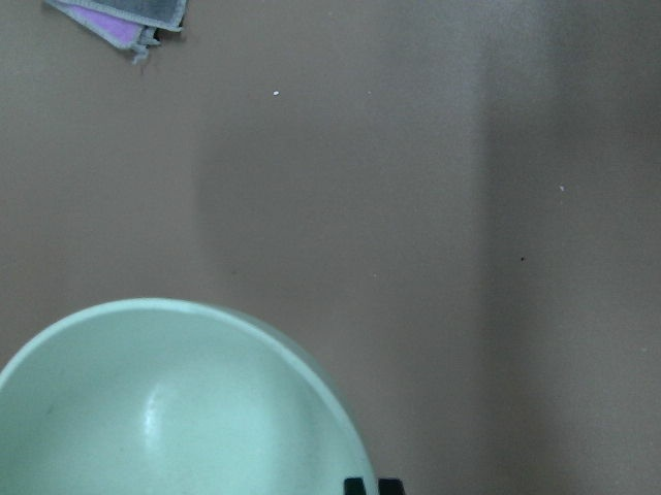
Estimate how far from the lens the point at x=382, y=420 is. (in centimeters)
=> About 30 centimeters
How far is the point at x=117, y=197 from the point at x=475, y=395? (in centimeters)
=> About 28 centimeters
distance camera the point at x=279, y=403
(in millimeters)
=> About 206 millimeters
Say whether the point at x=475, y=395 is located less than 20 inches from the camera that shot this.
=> Yes
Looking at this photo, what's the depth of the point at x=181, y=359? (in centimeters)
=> About 21 centimeters
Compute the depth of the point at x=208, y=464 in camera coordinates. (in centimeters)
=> About 21 centimeters
